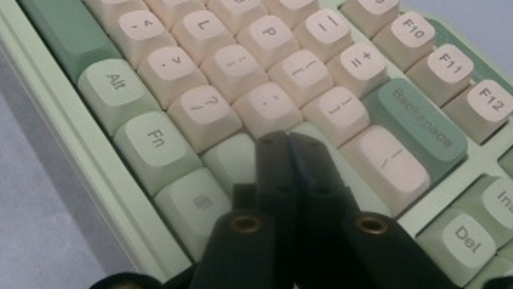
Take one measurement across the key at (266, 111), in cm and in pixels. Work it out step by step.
Actual size ≈ 1.7 cm
Edges: (246, 124), (289, 98)
Apparent size = √((289 - 246)² + (124 - 98)²) = 50 px
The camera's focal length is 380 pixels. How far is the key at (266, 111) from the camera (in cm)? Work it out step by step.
Depth = focal length · actual size / apparent size = 380 · 1.7 / 50 = 12.9 cm
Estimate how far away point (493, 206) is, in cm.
11.4
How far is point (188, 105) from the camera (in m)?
0.12
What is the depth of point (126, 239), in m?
0.10
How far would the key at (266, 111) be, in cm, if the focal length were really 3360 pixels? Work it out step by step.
Depth = focal length · actual size / apparent size = 3360 · 1.7 / 50 = 114.2 cm
